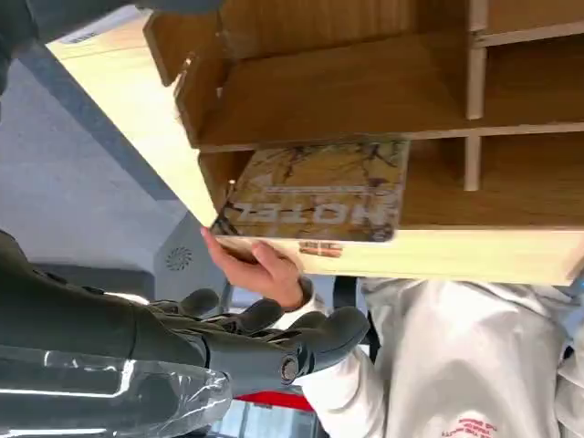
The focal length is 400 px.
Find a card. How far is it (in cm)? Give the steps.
Pixel: (311, 192)
Edges: (234, 184), (401, 191)
Apparent size = √((401 − 234)² + (191 − 184)²) = 167 px
Real size ≈ 5.4 cm
Distance = focal length × real size ÷ apparent size = 400 × 5.4 ÷ 167 = 12.9 cm
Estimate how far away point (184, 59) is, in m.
0.154
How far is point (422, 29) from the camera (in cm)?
15.0
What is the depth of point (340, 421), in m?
0.715
